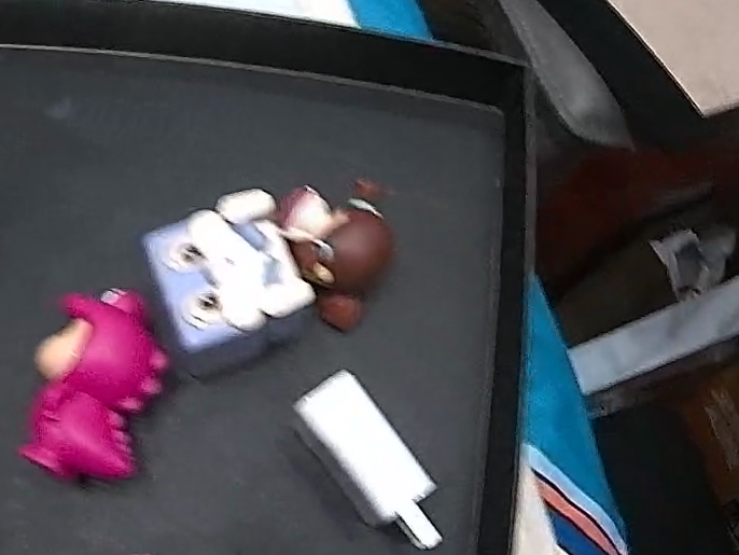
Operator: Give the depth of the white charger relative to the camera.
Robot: 25.9 centimetres
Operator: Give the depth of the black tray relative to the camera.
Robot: 28.4 centimetres
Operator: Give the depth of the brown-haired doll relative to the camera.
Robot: 28.3 centimetres
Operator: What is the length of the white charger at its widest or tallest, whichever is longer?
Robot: 6.7 centimetres
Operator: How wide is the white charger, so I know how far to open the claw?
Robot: 2.6 centimetres
